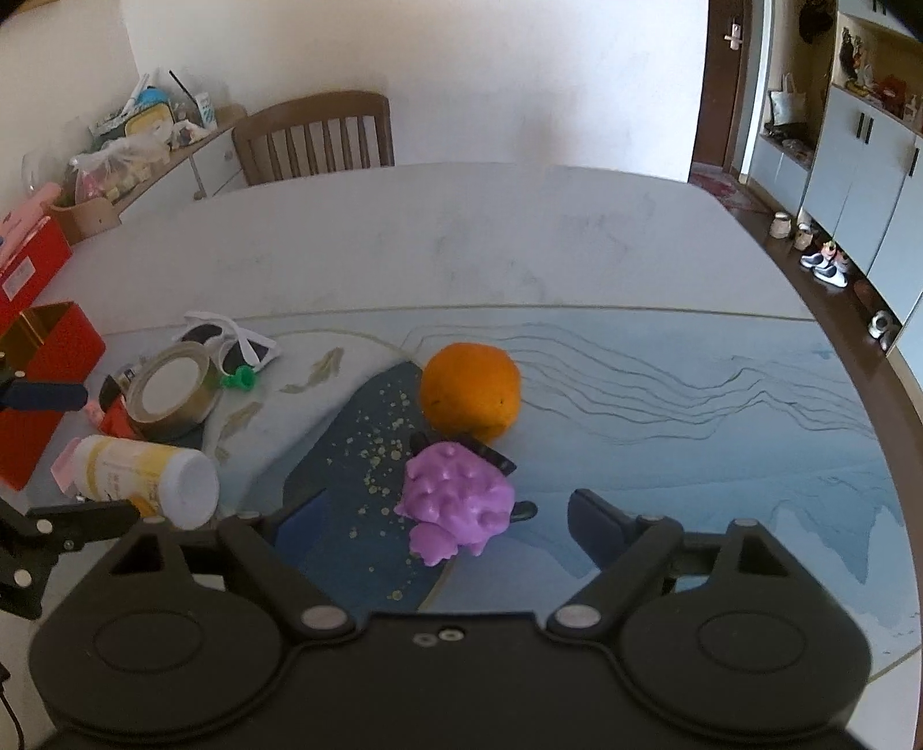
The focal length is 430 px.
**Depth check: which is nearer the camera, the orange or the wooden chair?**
the orange

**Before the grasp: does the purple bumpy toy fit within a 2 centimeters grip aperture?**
no

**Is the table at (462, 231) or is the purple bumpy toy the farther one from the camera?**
the table

